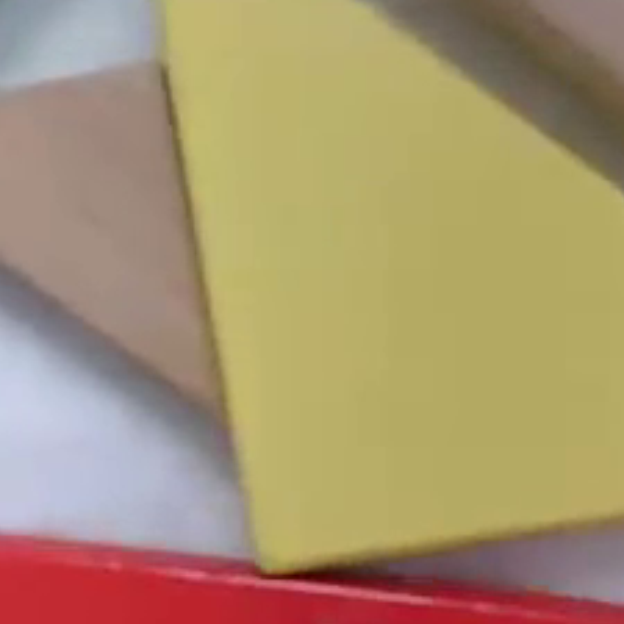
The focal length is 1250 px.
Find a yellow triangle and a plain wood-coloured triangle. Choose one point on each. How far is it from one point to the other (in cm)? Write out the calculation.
Yellow triangle: at (472, 350), depth ≈ 11.6 cm
Plain wood-coloured triangle: at (51, 178), depth ≈ 12.1 cm
Difference across the image ≈ 4.4 cm
Depth difference = 12.1 − 11.6 = 0.5 cm
Total distance = √(difference across the image² + depth difference²) = √(4.4² + 0.5²) = 4.4 cm
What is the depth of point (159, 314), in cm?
12.2
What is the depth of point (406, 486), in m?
0.117
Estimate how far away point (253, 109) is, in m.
0.116
